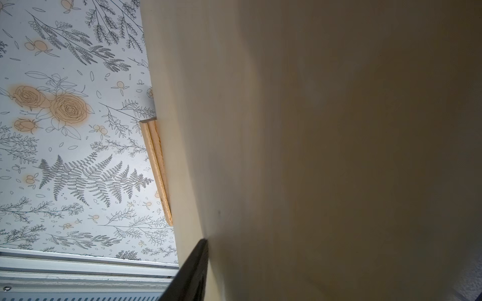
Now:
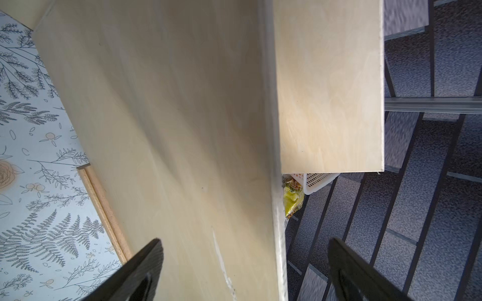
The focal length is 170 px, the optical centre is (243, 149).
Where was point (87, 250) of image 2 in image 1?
[129, 199]
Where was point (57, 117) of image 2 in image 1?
[129, 67]
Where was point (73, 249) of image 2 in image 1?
[119, 194]
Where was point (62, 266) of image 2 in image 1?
[107, 206]
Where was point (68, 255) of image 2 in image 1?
[114, 198]
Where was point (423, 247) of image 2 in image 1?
out of view
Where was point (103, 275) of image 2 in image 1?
[137, 226]
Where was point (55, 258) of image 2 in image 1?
[103, 198]
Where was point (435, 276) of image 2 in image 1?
out of view
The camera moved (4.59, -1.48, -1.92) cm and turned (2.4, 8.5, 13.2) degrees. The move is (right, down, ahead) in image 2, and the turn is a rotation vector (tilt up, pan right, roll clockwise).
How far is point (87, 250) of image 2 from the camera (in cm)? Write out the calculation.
Match in image 1: (129, 199)
Lens distortion: small, but non-square pixels can throw off triangulation
Estimated depth ~ 31.3 cm
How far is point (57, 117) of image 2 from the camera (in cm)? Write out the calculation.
Match in image 1: (129, 67)
Lens distortion: small, but non-square pixels can throw off triangulation
Estimated depth ~ 25.9 cm
